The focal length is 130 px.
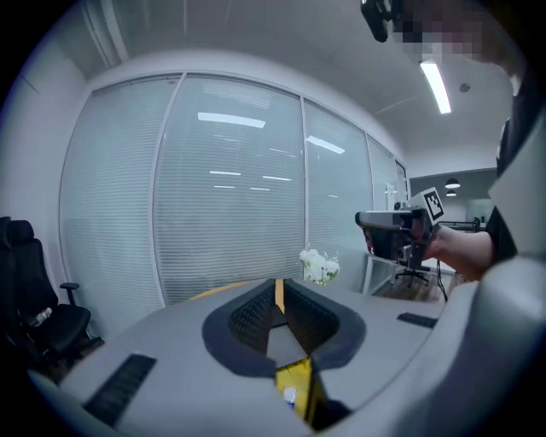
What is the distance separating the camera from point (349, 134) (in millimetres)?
1277

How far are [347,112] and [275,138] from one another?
50.96 inches

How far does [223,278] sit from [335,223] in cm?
107.7

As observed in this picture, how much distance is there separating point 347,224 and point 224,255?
3.911 ft

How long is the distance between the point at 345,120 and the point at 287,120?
906 mm

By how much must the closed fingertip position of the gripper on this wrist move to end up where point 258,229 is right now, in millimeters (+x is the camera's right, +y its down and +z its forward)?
(-118, 26, 791)

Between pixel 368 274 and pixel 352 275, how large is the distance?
25.4 centimetres

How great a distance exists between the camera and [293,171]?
0.991 metres

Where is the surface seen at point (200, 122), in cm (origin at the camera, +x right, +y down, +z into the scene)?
(-51.9, -67.6, 71.3)

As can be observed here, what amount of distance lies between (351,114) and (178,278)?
254.4 centimetres

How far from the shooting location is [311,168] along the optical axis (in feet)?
3.450

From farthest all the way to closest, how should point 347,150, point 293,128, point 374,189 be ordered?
point 374,189 → point 347,150 → point 293,128

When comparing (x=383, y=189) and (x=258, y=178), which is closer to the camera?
(x=258, y=178)

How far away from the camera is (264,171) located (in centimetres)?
90.4

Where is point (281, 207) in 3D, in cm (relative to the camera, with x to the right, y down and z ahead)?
(5.6, -7.6, 96.0)

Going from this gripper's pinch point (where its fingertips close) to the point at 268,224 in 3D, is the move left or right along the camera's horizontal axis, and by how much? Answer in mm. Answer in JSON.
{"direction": "left", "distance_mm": 53}

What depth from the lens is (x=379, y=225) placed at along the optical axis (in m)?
0.185

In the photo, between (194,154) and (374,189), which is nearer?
(194,154)

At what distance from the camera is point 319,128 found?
1092mm

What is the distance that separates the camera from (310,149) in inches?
41.12

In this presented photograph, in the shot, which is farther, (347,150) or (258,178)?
(347,150)

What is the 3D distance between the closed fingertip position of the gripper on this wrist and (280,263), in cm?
90.8

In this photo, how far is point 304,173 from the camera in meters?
1.028

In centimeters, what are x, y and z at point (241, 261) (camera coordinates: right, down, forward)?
(-23.4, 30.5, 85.8)

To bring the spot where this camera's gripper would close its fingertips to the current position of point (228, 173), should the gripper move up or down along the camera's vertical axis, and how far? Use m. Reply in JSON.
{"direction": "up", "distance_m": 0.351}

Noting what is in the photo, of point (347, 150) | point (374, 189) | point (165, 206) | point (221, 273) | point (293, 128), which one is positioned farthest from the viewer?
point (374, 189)

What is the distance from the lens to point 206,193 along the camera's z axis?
2.509 feet
